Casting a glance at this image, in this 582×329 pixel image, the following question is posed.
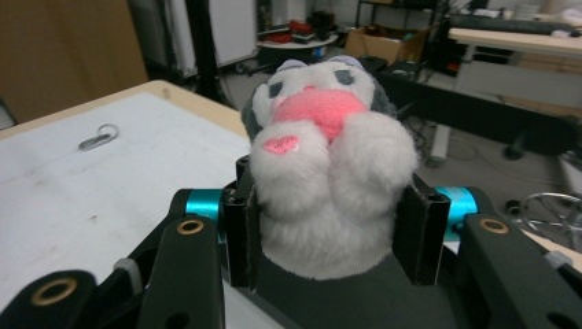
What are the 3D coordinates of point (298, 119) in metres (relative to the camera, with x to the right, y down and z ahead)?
(0.002, -0.012, 0.081)

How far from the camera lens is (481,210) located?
79 millimetres

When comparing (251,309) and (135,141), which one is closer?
(251,309)

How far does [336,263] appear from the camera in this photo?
8.1 centimetres

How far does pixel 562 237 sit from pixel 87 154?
151.7cm

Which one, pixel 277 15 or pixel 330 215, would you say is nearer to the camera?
pixel 330 215

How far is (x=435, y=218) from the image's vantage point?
73mm

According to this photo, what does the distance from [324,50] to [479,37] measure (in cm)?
197.7

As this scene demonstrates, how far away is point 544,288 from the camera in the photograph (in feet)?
0.166

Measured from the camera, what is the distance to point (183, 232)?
2.59 inches

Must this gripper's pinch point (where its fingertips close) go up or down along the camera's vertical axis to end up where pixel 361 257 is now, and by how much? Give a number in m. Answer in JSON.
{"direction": "down", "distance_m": 0.019}

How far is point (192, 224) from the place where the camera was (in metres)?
0.070

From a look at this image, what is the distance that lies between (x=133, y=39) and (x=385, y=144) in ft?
7.042

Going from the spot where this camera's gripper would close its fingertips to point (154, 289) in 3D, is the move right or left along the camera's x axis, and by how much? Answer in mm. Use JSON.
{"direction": "left", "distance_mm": 32}

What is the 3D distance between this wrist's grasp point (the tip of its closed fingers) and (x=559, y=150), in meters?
0.161

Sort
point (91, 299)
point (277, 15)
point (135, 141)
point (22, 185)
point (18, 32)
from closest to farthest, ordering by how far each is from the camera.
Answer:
point (91, 299) < point (22, 185) < point (135, 141) < point (18, 32) < point (277, 15)

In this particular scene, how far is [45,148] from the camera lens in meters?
0.483

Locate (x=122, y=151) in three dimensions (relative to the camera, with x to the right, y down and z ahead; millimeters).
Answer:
(-272, -20, 480)

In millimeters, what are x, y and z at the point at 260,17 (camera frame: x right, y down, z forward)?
(-297, -1402, 2835)

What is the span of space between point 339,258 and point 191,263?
41 mm

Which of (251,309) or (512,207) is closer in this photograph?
(251,309)

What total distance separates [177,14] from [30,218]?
1.803m

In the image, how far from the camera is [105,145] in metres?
0.492

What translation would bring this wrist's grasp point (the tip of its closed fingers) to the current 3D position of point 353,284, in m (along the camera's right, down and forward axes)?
(0.053, 0.114, 0.184)

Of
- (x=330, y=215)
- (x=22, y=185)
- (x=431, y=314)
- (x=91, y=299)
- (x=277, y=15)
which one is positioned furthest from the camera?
(x=277, y=15)

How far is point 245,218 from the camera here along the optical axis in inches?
2.90
